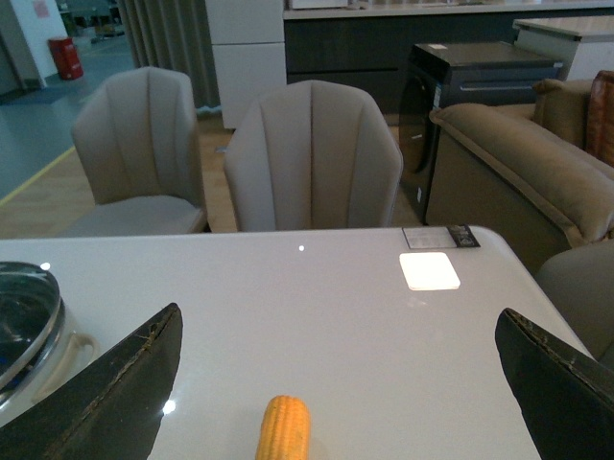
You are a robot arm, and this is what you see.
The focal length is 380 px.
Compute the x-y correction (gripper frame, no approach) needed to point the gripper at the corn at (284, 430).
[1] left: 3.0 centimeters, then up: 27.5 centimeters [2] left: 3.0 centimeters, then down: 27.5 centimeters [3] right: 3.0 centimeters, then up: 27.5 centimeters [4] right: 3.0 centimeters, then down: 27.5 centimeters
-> 2
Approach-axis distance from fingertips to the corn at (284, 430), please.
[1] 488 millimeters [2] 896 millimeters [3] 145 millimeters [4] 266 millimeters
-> 3
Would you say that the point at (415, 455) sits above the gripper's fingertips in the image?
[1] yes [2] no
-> 2
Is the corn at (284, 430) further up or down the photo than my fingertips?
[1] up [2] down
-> 2
